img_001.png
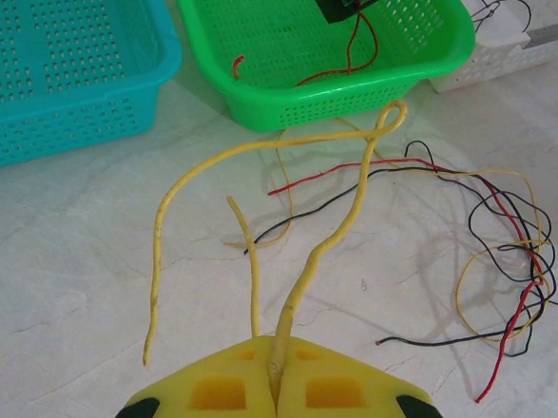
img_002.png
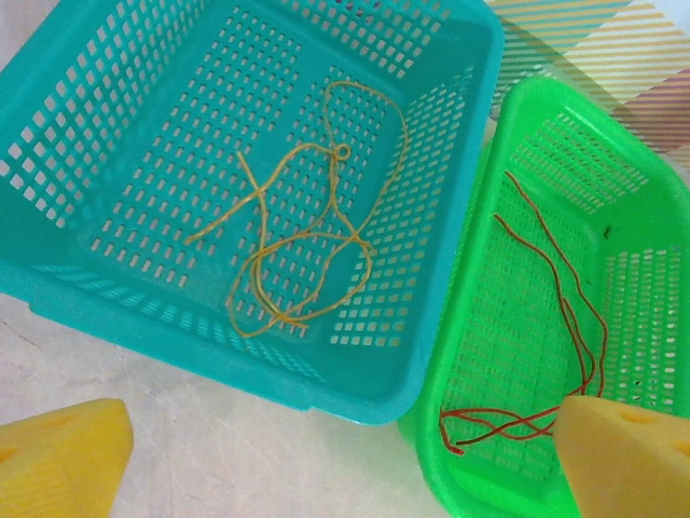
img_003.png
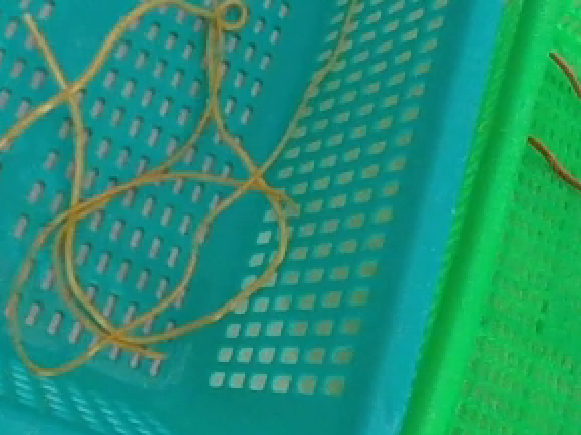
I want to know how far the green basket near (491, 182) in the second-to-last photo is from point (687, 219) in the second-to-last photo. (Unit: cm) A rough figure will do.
26 centimeters
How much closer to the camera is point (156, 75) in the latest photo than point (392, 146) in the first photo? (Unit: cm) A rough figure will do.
6 centimeters
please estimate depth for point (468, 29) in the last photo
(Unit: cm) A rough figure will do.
30 centimeters
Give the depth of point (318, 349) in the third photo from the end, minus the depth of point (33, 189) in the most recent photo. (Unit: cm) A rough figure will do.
-23 centimeters
